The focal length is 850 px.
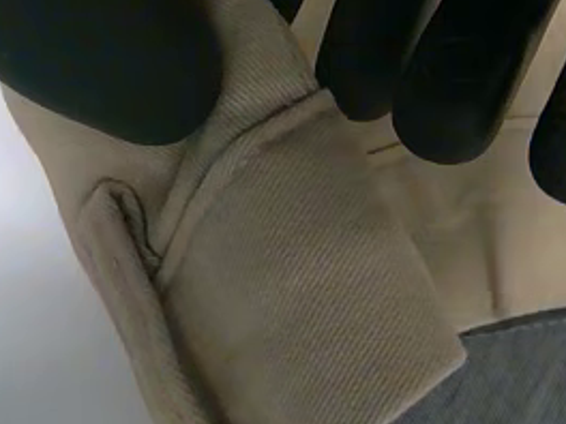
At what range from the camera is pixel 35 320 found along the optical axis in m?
0.153

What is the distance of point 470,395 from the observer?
0.169 m

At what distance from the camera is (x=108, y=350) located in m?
0.154

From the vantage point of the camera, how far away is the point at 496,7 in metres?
0.117

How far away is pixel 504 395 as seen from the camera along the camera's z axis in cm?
17.0

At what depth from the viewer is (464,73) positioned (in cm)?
11.7

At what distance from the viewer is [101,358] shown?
0.153m
